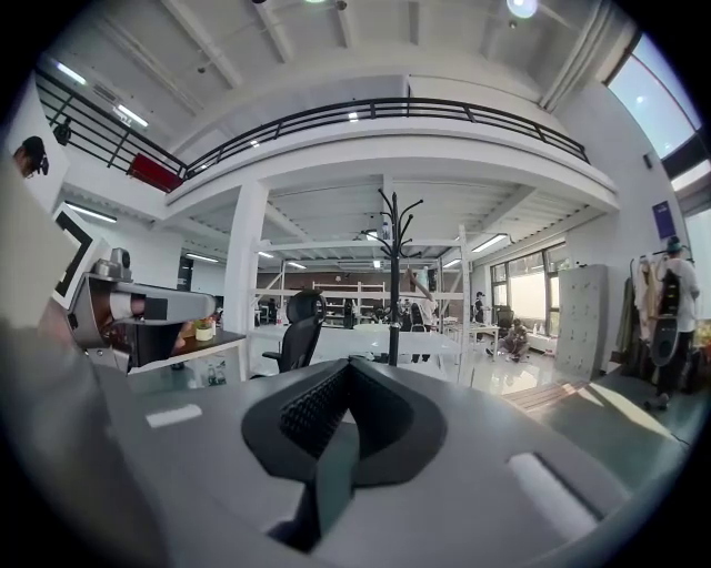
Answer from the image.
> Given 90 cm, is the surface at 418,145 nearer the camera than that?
No.
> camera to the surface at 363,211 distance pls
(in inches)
108.8
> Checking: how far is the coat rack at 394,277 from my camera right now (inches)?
34.6
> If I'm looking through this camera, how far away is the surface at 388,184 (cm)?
177.1
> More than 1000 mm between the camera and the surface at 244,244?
Yes.
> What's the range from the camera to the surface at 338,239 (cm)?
389.0
